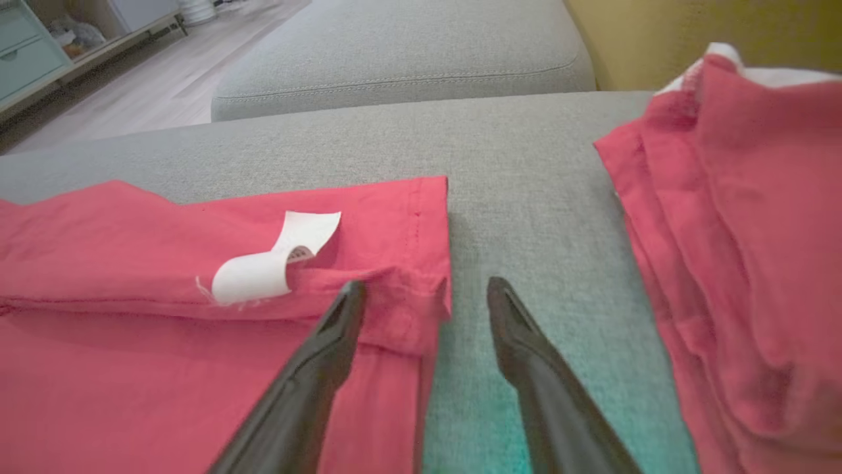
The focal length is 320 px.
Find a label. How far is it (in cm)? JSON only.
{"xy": [275, 263], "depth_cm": 11.0}
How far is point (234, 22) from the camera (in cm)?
231.2
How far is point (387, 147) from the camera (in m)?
0.212
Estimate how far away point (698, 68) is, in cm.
12.2
